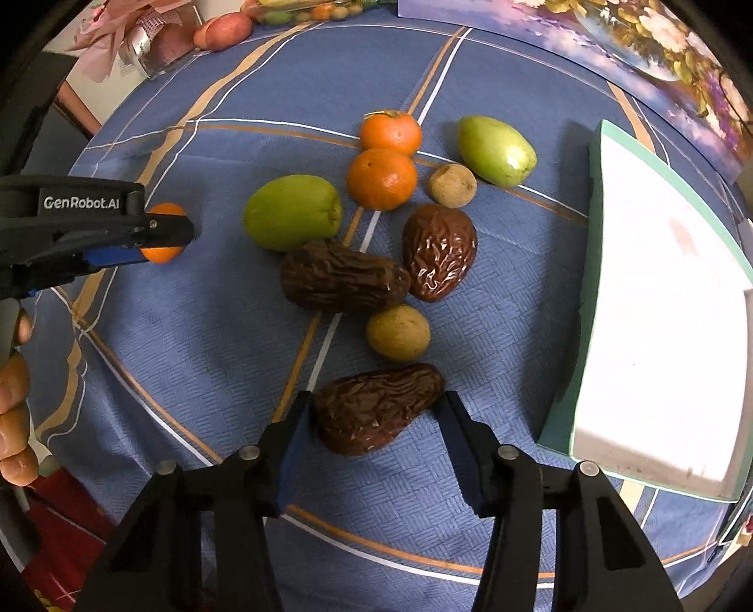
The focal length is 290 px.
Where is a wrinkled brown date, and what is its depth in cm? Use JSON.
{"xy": [362, 413], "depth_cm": 10.2}
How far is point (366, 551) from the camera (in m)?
0.106
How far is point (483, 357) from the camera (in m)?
0.125
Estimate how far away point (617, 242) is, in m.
0.127
